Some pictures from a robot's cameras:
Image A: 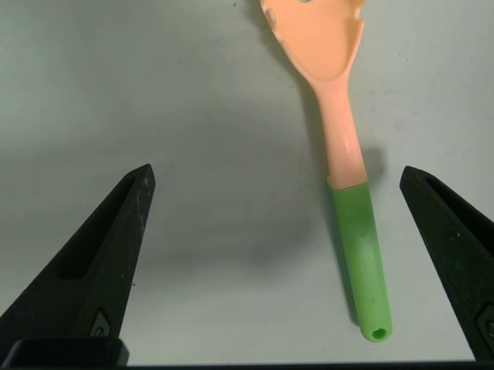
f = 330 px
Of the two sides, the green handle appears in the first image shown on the right.
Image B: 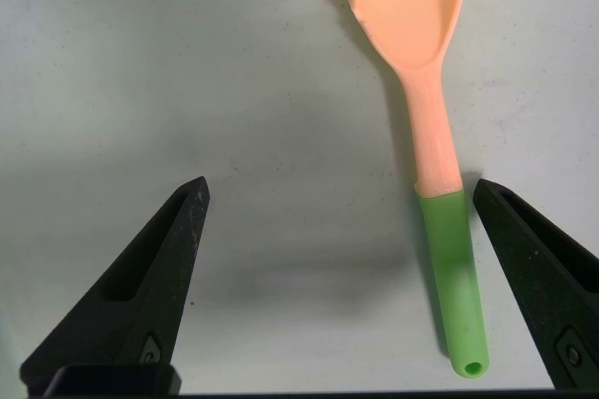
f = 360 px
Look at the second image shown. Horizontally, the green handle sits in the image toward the right.
